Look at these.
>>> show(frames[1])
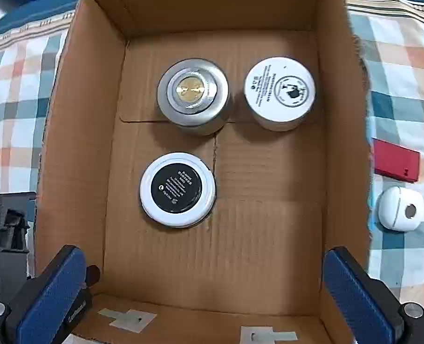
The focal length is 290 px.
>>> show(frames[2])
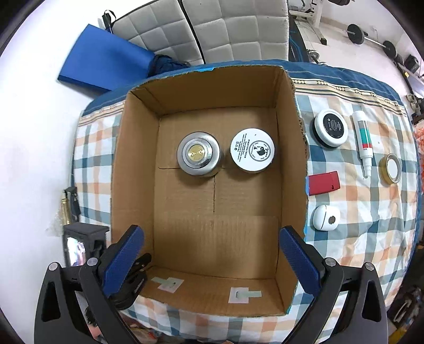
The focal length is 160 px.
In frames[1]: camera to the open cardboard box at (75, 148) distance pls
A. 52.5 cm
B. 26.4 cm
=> B.
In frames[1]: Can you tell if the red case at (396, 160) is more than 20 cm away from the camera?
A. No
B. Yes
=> B.
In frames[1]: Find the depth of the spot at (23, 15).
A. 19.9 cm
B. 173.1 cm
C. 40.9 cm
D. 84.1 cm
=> C.
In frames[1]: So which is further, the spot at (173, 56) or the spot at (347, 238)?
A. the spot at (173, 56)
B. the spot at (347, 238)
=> A.
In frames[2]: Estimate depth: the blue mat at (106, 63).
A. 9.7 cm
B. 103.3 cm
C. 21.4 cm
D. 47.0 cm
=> D.
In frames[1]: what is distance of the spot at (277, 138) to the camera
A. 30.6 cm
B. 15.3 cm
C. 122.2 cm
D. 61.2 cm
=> A.
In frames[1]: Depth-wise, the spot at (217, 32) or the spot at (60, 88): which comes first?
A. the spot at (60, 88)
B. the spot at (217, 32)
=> A.
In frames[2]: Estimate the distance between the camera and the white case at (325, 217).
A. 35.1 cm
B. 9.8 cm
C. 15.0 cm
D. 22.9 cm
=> D.
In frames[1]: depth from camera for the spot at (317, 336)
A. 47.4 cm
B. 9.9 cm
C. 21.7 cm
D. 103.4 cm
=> C.
